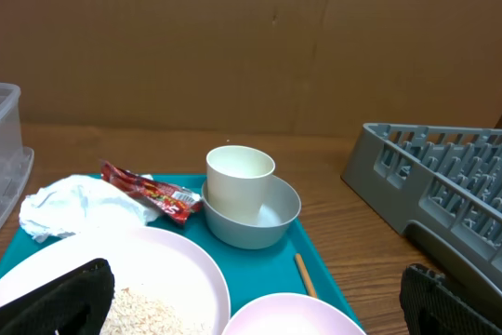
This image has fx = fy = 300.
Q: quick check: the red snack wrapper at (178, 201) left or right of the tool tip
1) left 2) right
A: 1
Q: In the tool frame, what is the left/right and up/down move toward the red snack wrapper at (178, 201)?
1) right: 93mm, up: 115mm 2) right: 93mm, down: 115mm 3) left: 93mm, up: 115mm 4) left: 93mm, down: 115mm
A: 4
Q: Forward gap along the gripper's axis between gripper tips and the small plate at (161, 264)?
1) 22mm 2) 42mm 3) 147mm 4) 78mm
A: 3
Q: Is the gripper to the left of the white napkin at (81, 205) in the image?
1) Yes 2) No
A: 2
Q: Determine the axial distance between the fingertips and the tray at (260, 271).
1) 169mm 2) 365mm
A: 1
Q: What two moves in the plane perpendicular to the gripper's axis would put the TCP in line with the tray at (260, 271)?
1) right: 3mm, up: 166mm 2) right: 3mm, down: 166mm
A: 2
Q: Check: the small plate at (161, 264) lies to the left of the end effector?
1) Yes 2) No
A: 1
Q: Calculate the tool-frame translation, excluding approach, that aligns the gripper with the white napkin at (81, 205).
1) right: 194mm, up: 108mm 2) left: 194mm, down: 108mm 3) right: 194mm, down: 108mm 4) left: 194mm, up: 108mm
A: 2
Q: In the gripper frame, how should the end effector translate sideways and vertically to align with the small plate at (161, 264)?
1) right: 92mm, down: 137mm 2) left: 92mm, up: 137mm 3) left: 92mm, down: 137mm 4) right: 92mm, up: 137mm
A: 3
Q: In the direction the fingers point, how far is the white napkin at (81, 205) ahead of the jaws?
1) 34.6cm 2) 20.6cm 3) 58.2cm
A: 2
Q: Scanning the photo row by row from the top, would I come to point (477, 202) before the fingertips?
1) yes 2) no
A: 1
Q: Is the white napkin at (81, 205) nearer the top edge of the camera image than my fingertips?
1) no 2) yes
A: 2
